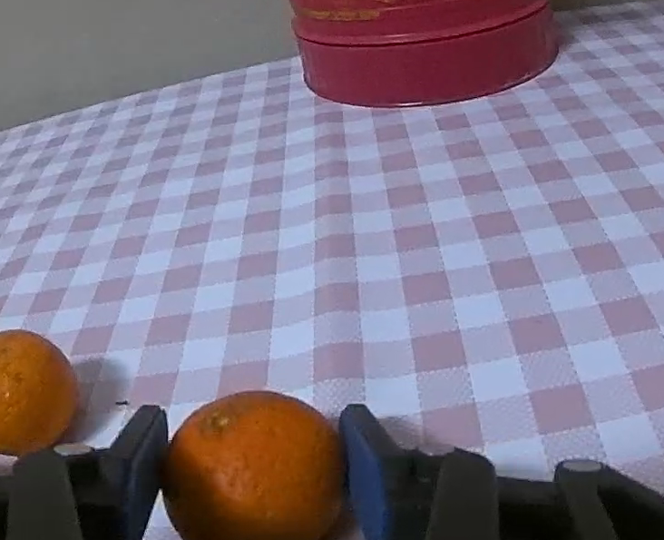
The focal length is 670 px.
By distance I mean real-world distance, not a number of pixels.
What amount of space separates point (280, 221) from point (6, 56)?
1.069ft

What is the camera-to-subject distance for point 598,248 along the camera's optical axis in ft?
0.701

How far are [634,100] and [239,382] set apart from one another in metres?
0.226

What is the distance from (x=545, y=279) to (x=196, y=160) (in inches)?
7.46

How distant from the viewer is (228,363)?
20.6 centimetres

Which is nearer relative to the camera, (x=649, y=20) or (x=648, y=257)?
(x=648, y=257)

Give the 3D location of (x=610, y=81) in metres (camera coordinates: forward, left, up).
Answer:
(0.312, -0.143, 0.093)

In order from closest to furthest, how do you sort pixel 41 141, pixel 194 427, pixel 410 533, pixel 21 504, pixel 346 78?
pixel 21 504
pixel 410 533
pixel 194 427
pixel 346 78
pixel 41 141

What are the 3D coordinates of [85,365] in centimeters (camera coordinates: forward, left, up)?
(21.6, 8.2, -3.3)

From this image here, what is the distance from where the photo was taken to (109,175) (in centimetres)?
33.7

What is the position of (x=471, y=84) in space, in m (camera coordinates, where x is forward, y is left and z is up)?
(0.320, -0.070, 0.090)

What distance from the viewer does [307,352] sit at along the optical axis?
0.202 meters

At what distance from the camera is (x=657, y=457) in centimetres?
14.6

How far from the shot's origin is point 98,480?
0.098 meters

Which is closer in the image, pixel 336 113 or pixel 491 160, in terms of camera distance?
pixel 491 160

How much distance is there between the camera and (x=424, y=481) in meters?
0.101

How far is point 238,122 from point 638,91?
0.689ft

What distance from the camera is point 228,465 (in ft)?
0.382

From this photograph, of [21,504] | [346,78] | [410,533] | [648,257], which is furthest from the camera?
[346,78]

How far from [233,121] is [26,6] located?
8.45 inches

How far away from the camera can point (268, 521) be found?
0.115m

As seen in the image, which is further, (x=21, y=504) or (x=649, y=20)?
(x=649, y=20)

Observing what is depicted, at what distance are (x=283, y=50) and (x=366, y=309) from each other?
0.983 feet
